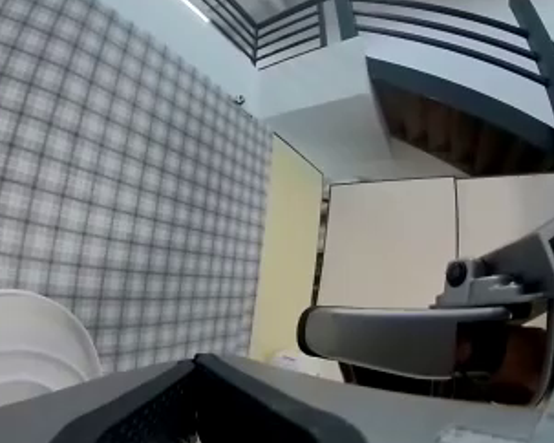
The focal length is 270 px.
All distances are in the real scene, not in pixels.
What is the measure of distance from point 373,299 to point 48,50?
206.5cm

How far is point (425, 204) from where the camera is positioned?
1.88 m

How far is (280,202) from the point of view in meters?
1.51

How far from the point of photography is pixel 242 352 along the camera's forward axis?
1.21 m

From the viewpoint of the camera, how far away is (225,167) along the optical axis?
1100mm

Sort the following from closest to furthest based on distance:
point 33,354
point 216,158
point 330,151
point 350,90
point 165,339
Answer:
point 33,354 < point 165,339 < point 216,158 < point 350,90 < point 330,151

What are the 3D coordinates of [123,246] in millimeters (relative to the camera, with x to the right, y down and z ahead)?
(-416, 72, 676)

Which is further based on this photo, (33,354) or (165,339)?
(165,339)

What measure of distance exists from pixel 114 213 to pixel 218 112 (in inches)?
24.68

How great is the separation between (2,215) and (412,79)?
2626 millimetres

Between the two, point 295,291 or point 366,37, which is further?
point 366,37

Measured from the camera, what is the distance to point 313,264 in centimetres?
191.7

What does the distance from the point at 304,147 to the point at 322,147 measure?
0.635 feet

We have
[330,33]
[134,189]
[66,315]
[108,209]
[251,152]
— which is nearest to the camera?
[66,315]

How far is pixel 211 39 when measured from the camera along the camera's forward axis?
2029 mm

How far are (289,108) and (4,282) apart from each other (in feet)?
8.04

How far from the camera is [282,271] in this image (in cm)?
152.8

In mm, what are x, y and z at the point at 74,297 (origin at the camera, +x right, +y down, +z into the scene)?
(-484, 198, 542)

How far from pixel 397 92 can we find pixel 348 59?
0.51 meters

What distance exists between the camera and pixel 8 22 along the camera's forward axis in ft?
1.18

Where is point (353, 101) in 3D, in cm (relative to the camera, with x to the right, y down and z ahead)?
(67.3, -97.4, 228.1)

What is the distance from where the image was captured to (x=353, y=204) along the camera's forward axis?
2.09 metres

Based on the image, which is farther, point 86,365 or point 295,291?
point 295,291
